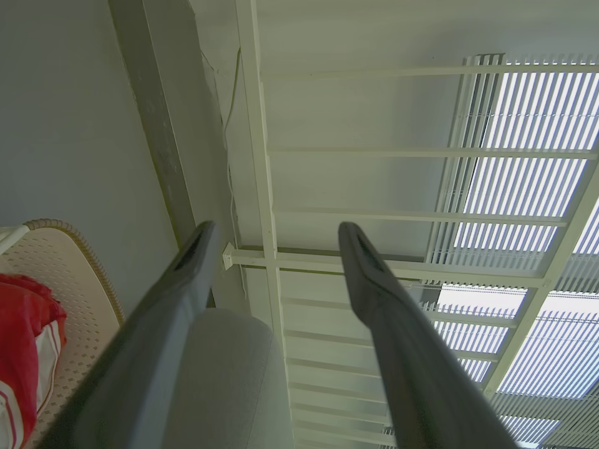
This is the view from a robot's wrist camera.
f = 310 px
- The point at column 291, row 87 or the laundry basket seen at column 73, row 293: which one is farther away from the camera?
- the point at column 291, row 87
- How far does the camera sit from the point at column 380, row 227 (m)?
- 1.04 meters
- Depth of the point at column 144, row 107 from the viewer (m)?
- 0.65 meters
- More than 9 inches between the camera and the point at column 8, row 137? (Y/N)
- Y
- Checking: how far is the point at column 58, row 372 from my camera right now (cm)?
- 40 centimeters
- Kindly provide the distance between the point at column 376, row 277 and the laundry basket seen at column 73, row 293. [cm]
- 50 centimeters
